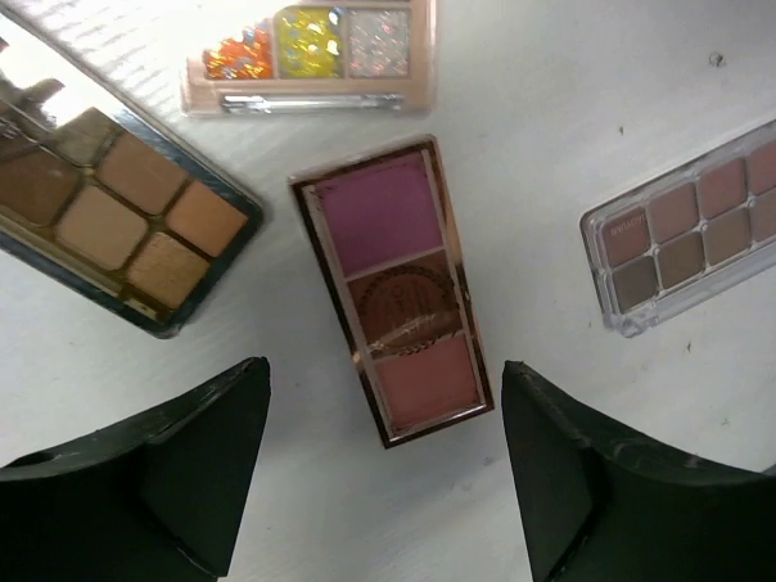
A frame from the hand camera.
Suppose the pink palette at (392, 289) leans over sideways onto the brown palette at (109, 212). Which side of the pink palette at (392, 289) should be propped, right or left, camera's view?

left

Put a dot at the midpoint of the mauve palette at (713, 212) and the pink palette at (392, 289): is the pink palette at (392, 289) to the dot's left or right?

left

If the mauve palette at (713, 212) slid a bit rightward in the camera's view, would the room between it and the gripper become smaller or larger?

larger

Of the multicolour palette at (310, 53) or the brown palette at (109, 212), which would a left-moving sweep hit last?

the brown palette

